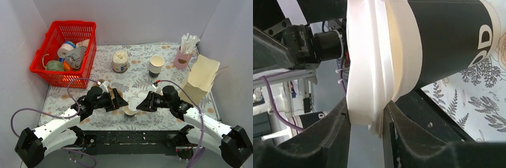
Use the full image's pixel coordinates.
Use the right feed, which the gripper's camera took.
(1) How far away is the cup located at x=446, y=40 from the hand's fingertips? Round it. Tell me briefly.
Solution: It measures 7 centimeters.
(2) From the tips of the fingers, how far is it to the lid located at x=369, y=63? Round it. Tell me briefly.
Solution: Something like 3 centimeters.
